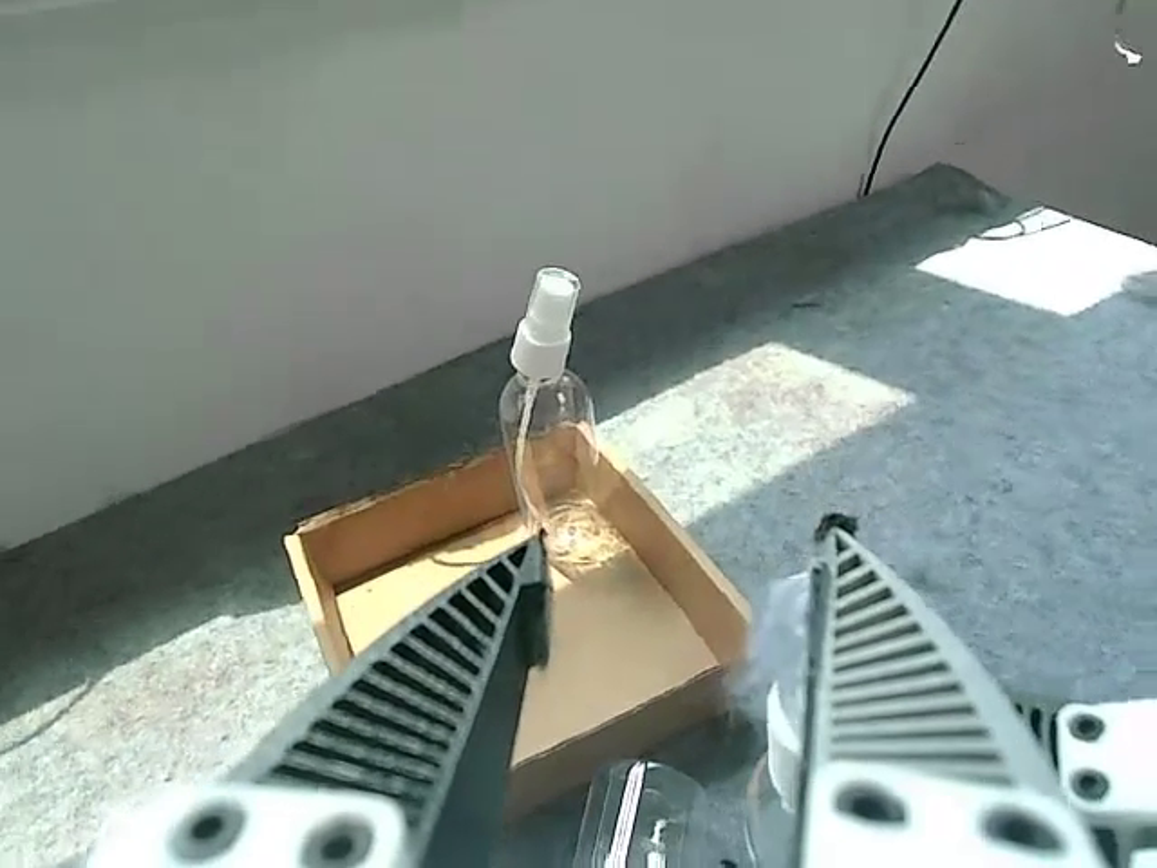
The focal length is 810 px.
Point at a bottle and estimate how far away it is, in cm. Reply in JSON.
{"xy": [545, 405], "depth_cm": 34.6}
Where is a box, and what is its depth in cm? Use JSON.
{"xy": [648, 622], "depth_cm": 36.1}
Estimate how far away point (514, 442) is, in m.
0.36
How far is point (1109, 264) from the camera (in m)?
0.55
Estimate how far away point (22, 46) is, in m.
0.33
